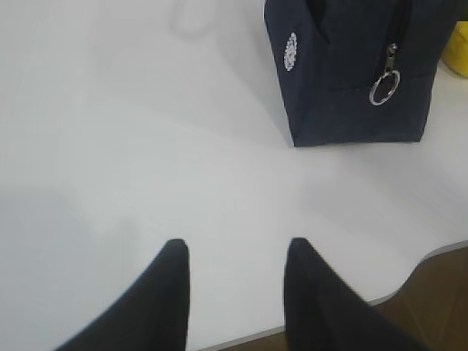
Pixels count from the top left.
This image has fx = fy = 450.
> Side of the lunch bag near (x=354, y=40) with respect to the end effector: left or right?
right
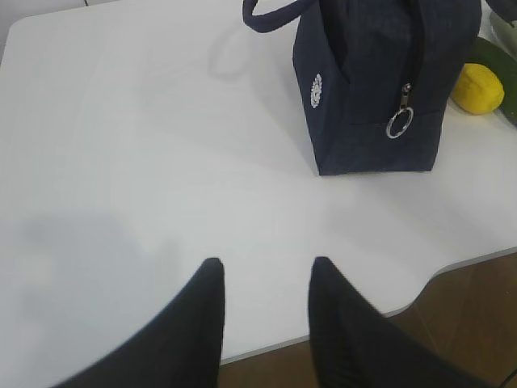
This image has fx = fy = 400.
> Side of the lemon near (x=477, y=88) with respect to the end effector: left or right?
right
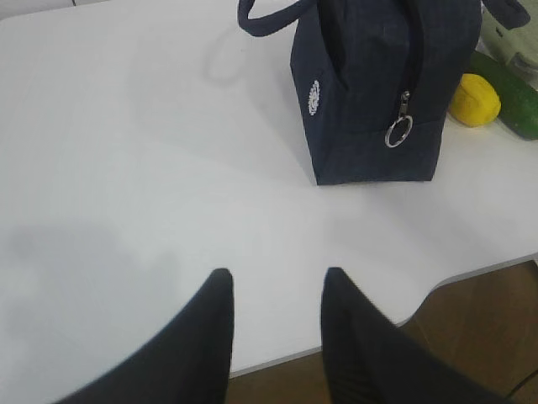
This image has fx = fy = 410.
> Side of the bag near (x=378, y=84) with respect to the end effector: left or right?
right
